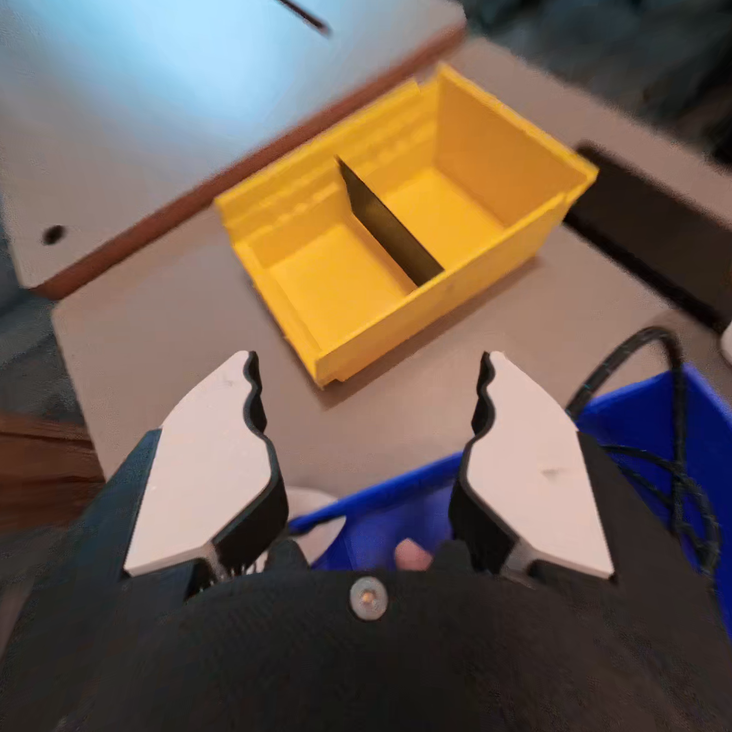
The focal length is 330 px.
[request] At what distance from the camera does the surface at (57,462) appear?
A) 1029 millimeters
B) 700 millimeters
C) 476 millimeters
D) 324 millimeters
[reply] B) 700 millimeters
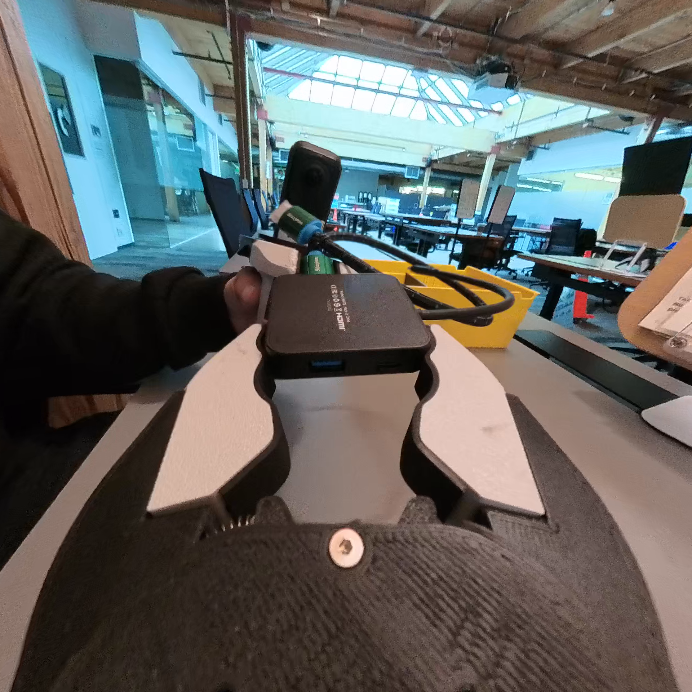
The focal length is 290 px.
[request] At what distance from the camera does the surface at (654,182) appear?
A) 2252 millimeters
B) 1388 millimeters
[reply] B) 1388 millimeters
